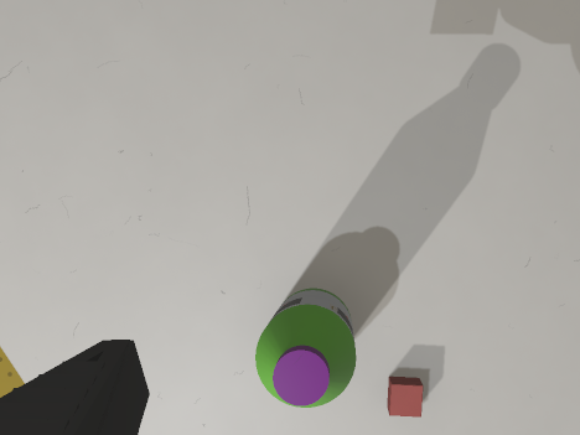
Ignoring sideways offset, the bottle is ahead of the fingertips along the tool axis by 6.0 inches.
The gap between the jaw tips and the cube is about 14.5 inches.
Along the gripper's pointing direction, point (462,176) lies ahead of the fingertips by 13.3 inches.
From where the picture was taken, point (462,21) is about 19.1 inches away.
